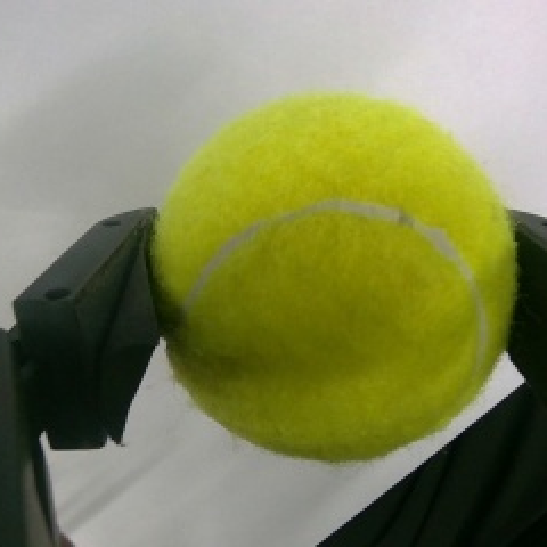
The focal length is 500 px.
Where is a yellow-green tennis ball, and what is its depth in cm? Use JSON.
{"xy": [333, 242], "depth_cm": 7.6}
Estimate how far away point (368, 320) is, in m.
0.08
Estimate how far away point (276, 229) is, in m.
0.08
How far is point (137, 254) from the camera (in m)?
0.09
